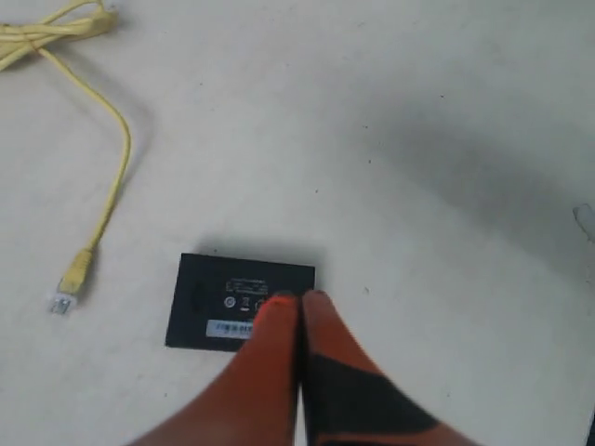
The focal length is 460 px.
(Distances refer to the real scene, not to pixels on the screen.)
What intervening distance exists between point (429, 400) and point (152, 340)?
0.564 feet

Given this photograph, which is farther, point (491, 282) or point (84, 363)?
point (491, 282)

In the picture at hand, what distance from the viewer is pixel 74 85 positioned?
0.329 m

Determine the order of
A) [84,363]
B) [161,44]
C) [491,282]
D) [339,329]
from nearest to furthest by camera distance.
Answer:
[339,329] → [84,363] → [491,282] → [161,44]

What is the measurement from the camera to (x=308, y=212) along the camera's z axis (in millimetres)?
318

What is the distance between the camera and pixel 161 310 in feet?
0.908

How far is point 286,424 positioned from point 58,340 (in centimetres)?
24.4

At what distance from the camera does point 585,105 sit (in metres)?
0.397

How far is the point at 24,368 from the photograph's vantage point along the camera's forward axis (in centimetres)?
25.4

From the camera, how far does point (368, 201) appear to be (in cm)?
32.8

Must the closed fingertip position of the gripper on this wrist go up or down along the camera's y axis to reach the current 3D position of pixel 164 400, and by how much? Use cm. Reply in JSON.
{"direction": "down", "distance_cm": 8.0}

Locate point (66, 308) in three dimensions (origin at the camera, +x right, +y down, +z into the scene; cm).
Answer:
(-13.2, 6.1, 26.7)

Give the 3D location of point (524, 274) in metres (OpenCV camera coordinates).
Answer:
(0.162, 0.051, 0.327)

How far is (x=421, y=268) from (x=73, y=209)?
0.232 meters

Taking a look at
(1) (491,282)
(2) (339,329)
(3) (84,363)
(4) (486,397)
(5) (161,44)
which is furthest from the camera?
(5) (161,44)

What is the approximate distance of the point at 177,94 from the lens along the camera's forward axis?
339 millimetres

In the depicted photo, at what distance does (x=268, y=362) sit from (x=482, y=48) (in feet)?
1.300

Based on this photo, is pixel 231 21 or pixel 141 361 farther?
pixel 231 21

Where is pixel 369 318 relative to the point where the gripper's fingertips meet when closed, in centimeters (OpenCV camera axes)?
(4.6, 4.3, 17.8)

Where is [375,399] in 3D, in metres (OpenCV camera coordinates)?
(0.012, 0.030, 0.071)

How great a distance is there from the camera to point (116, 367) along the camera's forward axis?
0.262 meters

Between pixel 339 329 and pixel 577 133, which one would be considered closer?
pixel 339 329

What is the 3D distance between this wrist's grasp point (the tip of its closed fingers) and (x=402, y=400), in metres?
0.050

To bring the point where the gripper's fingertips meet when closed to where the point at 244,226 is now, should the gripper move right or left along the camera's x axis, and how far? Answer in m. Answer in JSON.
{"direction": "left", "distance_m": 0.036}

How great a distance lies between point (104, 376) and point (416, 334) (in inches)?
7.47

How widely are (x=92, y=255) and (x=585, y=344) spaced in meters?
0.330

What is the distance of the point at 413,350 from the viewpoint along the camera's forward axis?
11.59 inches
